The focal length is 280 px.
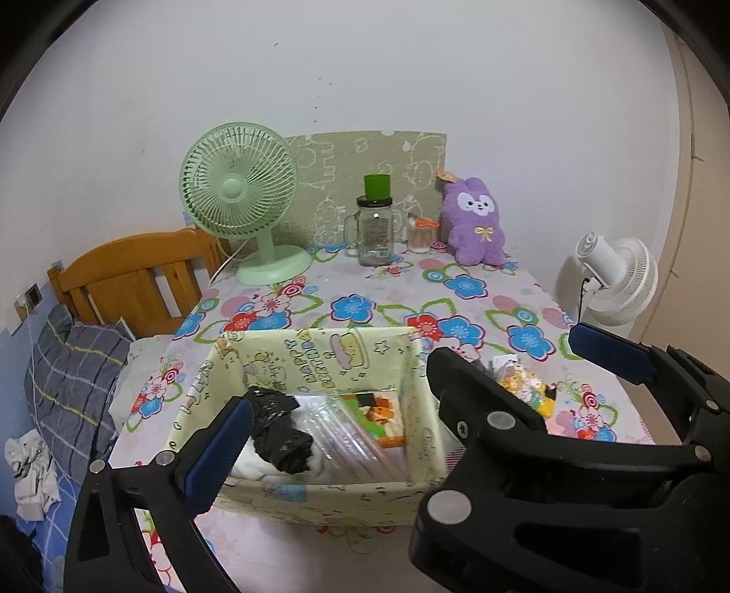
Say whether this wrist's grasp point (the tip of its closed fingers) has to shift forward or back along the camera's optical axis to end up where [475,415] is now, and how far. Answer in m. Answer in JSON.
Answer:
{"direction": "back", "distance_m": 0.065}

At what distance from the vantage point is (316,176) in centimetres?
58.9

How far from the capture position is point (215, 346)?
9.39 inches

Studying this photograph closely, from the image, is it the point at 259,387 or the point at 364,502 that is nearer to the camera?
the point at 364,502

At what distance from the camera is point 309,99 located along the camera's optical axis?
474 millimetres

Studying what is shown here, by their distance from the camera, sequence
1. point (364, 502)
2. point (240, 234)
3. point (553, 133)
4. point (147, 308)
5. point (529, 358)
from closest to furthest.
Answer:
point (364, 502) → point (529, 358) → point (240, 234) → point (553, 133) → point (147, 308)

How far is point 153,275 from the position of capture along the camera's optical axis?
0.674 meters

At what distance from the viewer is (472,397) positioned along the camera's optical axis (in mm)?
73

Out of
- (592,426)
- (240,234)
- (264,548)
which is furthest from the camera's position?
(240,234)

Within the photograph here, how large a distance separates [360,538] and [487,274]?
1.714ft

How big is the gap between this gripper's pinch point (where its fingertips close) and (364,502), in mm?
72

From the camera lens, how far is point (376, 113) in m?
0.506

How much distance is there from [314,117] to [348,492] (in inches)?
26.33

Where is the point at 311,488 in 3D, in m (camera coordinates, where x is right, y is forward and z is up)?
(-0.032, 0.136, -0.096)

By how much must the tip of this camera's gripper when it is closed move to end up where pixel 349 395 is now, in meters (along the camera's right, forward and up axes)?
(-0.018, 0.142, -0.042)

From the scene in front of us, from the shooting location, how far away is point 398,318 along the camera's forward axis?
0.430m

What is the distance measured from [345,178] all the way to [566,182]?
2.059 feet

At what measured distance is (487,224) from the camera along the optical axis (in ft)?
1.797

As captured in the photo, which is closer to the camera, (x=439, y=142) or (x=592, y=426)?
(x=592, y=426)

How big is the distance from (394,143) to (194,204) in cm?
44.6

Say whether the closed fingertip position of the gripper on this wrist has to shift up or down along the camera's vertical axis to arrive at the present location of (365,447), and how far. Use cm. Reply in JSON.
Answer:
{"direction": "down", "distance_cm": 7.0}

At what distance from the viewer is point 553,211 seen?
0.642m

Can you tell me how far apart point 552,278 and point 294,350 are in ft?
2.840

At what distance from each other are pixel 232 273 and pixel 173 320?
0.379 metres

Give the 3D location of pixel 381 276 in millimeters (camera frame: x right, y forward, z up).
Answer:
(27, 545, 84)

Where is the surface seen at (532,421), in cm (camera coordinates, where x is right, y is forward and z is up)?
(3.8, 5.4, -2.4)

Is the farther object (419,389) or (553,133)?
(553,133)
